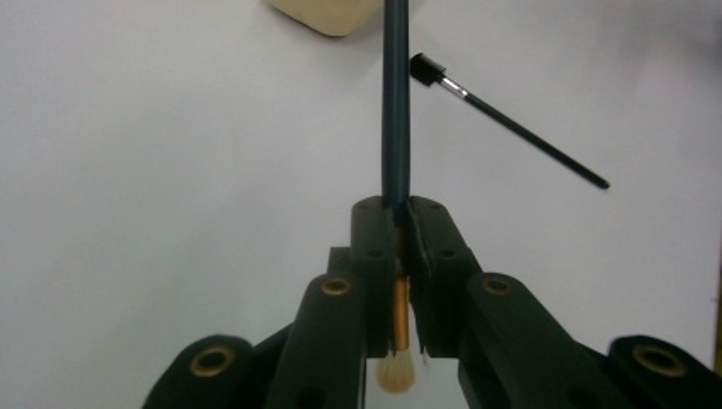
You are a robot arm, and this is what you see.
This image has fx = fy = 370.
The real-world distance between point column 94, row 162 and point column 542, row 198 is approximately 26 centimetres.
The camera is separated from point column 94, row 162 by 19 centimetres.
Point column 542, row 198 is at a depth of 23 centimetres.
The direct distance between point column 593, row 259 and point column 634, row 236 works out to 4 centimetres.
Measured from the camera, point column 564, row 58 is 31 centimetres away.
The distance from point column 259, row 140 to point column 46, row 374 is 14 centimetres.
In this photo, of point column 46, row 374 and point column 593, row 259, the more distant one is point column 593, row 259.
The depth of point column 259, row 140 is 22 centimetres.
